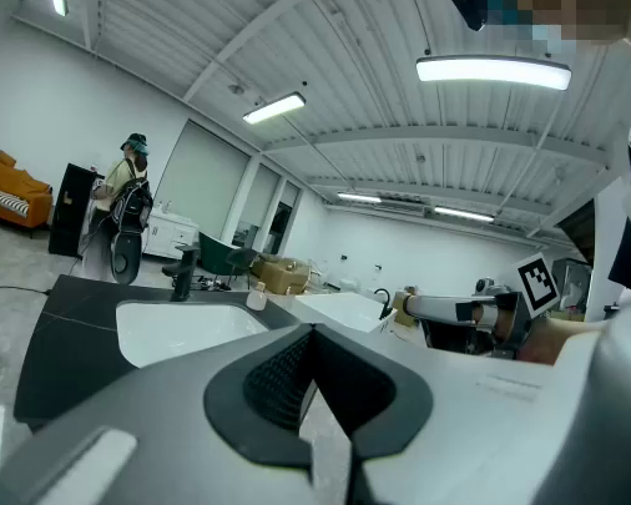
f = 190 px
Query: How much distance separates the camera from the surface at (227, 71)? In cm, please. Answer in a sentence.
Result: In this image, the depth of the surface at (227, 71) is roughly 161.9 cm.
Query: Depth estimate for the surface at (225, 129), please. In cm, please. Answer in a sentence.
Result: In camera coordinates, the surface at (225, 129) has a depth of 303.9 cm.
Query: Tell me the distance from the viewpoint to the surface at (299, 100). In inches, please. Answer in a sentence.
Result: The estimated depth of the surface at (299, 100) from the camera is 66.2 in.
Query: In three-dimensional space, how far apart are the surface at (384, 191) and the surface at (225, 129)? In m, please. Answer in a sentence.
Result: The vector from the surface at (384, 191) to the surface at (225, 129) has a length of 3.553 m.
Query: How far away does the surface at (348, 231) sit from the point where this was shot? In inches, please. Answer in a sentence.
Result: The camera sees the surface at (348, 231) at a depth of 219.7 in.
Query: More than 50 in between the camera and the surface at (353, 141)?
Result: Yes
